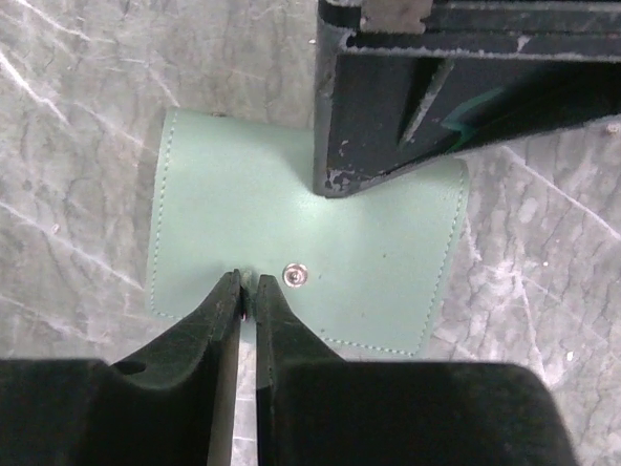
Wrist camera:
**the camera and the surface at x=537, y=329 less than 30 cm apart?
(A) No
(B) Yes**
(B)

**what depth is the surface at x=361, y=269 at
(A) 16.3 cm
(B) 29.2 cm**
(A)

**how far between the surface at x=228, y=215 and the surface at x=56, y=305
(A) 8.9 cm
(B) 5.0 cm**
(A)

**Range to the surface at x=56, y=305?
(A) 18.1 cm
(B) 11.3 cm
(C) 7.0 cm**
(A)

